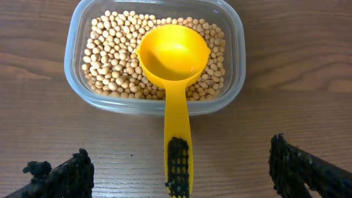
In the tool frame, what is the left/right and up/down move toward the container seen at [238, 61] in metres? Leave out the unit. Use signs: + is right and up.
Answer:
(0.06, 0.03)
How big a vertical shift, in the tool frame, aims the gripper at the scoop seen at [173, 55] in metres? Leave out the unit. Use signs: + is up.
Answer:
0.03
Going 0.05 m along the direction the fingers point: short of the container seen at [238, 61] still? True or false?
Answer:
True.
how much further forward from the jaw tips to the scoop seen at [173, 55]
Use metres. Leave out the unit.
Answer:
0.12
